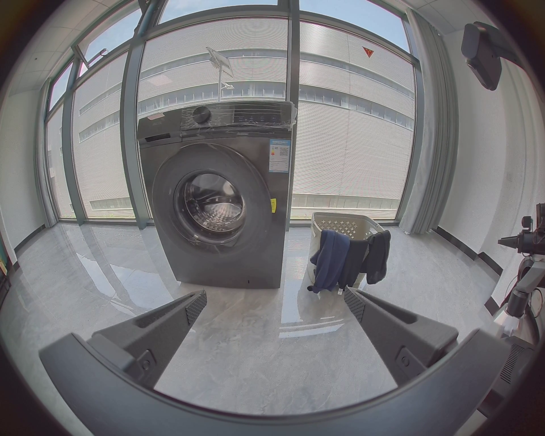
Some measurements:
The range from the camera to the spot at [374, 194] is 139cm.
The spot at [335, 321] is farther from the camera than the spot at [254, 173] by 8cm.
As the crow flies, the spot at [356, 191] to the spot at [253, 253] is 128cm.
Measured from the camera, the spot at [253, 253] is 62cm away.
